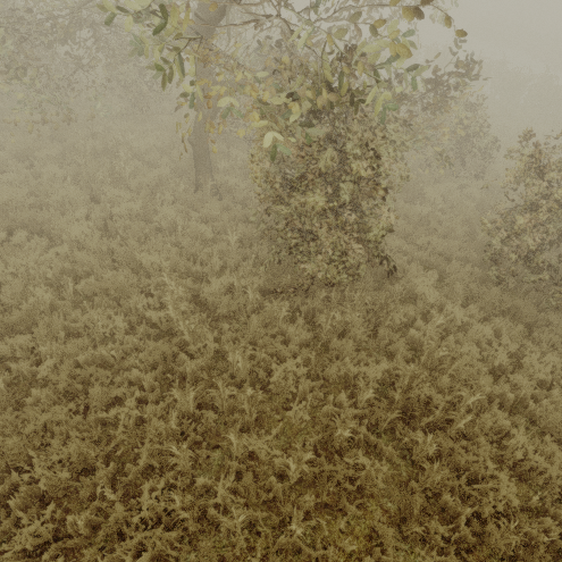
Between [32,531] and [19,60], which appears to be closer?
[32,531]

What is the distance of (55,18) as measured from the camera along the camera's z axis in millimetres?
9169

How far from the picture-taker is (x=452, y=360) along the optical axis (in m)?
6.15

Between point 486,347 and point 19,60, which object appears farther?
point 19,60

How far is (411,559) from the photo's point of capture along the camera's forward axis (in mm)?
4229

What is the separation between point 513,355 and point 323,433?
4.41 meters

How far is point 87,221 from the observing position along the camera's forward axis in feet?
27.6

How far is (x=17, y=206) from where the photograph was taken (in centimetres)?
858

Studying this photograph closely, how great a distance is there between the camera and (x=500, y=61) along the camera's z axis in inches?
903

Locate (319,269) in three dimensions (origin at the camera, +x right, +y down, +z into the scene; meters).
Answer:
(0.69, -0.17, 6.28)

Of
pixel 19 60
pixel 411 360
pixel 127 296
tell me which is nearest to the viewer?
pixel 411 360

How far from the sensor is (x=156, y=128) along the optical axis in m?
13.0

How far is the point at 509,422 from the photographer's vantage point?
529 cm

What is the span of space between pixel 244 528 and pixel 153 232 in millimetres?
6690

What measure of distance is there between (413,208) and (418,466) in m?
7.12

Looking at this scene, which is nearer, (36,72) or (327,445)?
(327,445)

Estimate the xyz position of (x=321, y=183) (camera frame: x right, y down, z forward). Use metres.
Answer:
(0.62, -1.40, 5.37)

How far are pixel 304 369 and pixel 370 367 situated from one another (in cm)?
108

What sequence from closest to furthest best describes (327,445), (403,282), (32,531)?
(32,531) → (327,445) → (403,282)

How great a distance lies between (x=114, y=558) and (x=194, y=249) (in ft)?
18.3

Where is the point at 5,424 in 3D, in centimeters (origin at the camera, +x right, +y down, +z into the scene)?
(-369, 196, 509)

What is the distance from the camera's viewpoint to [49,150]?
1043 cm

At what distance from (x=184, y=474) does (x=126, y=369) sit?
2084 millimetres
